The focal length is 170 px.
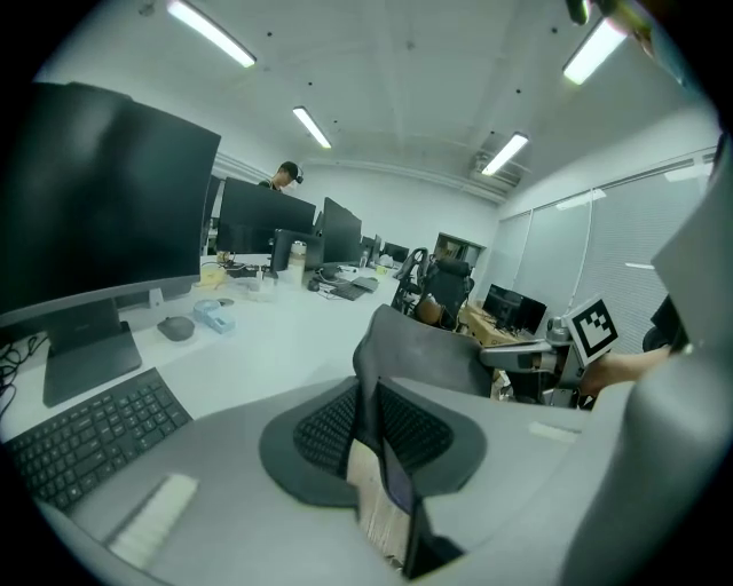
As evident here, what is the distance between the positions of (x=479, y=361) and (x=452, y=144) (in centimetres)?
416.6

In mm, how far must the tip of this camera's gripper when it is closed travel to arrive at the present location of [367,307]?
656

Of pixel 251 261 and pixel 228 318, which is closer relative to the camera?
pixel 228 318

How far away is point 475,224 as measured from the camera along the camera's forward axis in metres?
3.34

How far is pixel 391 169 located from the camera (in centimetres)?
334.2

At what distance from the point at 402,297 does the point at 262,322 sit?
1.54m

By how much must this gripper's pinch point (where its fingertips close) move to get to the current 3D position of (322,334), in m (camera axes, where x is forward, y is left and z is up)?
(0.344, 0.129, -0.063)

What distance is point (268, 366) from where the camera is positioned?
28.8 centimetres

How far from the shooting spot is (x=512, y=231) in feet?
8.25

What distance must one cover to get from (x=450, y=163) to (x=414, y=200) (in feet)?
4.02

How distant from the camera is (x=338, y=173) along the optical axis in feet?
12.23

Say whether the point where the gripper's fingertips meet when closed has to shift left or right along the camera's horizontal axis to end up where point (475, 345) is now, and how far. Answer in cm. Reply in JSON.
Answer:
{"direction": "right", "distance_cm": 14.8}

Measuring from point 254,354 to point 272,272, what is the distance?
0.58 meters

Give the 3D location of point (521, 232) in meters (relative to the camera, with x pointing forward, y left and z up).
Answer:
(2.220, -2.584, 0.992)

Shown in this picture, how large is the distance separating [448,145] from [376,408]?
430.7 cm

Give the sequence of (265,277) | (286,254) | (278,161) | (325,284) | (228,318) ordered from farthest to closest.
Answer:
(278,161)
(325,284)
(286,254)
(265,277)
(228,318)

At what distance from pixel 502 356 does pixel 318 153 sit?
5206 millimetres

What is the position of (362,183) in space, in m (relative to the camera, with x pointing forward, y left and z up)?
(3.675, 0.100, 2.566)

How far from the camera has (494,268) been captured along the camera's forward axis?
2.95 metres

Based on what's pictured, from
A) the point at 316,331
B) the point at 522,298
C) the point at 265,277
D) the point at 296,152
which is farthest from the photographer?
the point at 296,152

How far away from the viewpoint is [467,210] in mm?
3326

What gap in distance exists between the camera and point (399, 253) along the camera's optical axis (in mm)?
3667

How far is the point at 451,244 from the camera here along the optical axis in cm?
370.5

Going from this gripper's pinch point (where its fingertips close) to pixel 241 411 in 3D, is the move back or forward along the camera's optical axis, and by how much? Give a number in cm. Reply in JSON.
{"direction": "back", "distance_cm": 5.3}

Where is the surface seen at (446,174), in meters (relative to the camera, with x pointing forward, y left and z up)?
(3.084, -1.699, 2.528)

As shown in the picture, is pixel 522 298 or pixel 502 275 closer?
pixel 522 298
